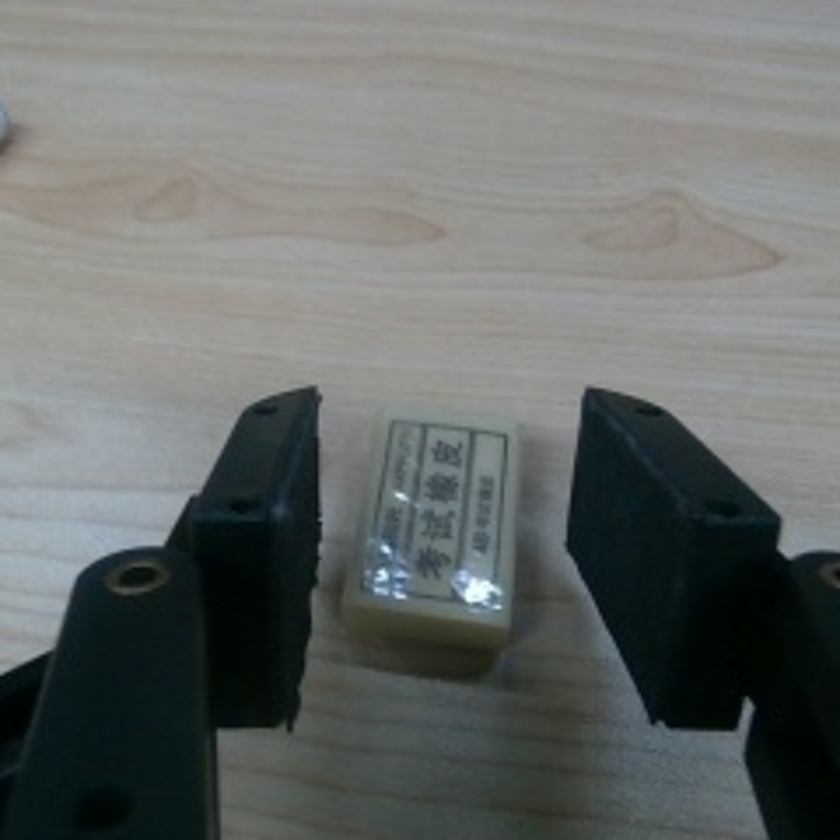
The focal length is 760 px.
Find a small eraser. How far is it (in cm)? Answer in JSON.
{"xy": [428, 586], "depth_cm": 10.0}
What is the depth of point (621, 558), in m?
0.083
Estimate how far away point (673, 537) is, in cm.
7.3
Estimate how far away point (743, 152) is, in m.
0.169
